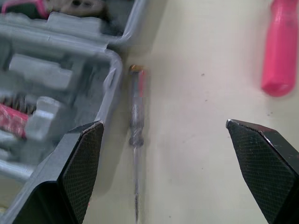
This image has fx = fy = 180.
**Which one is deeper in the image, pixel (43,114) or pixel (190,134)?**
Pixel (190,134)

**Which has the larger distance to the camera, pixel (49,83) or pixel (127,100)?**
Pixel (127,100)

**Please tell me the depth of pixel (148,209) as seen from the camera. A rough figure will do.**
Roughly 15 cm

